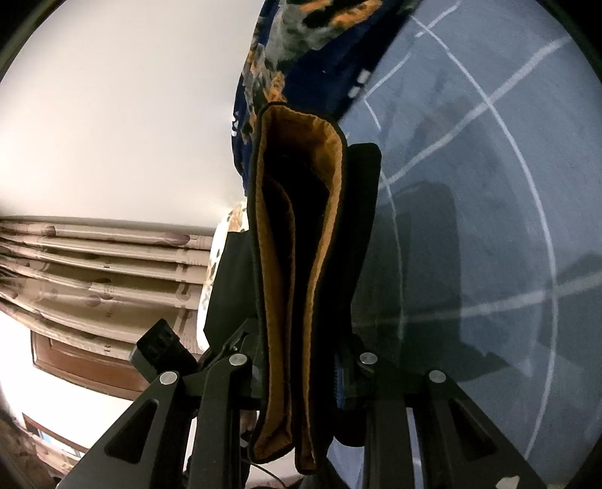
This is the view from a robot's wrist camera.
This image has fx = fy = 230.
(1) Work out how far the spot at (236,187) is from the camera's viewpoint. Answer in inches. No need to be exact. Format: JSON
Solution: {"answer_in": 31}
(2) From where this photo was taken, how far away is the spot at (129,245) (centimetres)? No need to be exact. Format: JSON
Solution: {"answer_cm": 95}
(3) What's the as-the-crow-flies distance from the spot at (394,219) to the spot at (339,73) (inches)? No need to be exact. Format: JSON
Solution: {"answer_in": 8}
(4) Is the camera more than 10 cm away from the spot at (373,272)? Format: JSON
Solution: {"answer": true}
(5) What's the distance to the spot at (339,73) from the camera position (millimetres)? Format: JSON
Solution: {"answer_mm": 218}
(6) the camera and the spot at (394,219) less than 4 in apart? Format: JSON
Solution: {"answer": false}
